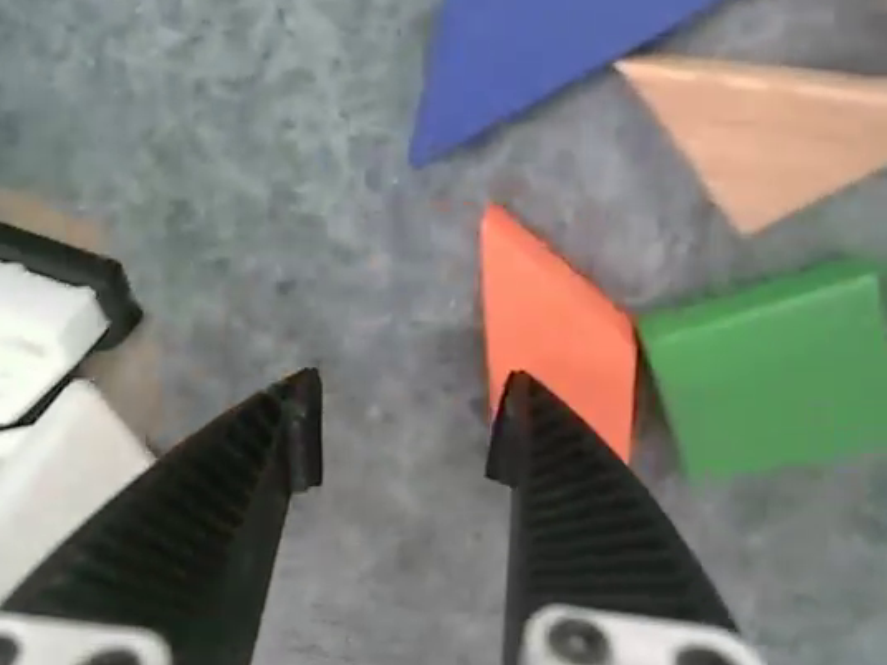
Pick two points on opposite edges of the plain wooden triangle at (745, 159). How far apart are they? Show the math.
Actual span: about 2.4 cm
Edges: (739, 231), (755, 65)
Apparent span = sqrt((755 - 739)^2 + (231 - 65)^2) = 167 px
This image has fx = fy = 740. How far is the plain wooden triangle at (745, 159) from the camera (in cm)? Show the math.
Distance = focal length * actual span / apparent span = 740 * 2.4 / 167 = 10.6 cm
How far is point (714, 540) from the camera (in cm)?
15.5
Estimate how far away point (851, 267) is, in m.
0.117
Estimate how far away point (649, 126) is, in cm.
11.5
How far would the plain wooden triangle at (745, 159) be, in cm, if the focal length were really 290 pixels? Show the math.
Distance = focal length * actual span / apparent span = 290 * 2.4 / 167 = 4.2 cm
